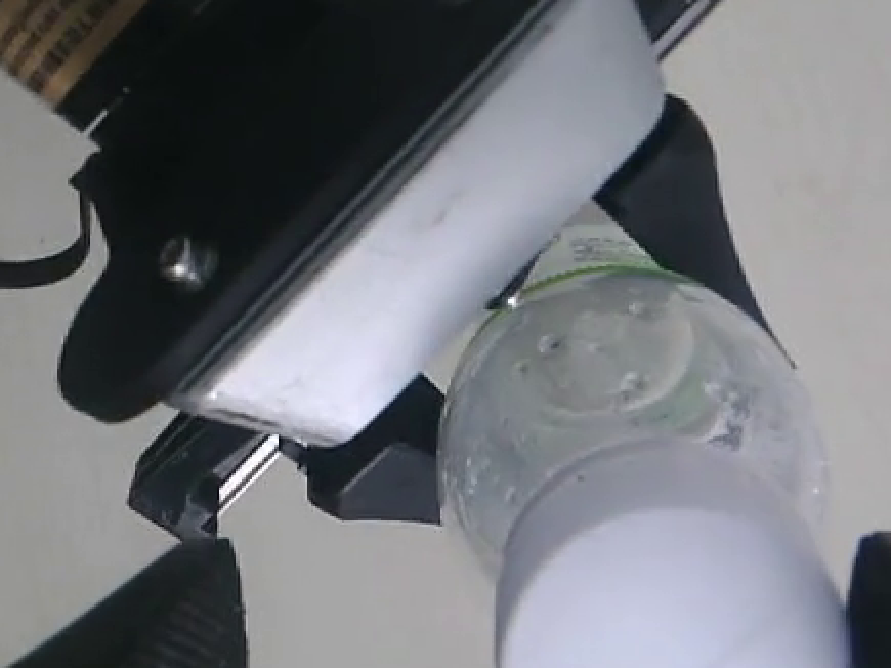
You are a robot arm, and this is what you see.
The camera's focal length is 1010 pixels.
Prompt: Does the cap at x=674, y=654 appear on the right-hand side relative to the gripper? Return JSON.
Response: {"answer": true}

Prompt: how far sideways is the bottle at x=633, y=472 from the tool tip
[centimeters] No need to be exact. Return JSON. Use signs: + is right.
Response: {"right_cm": 1}

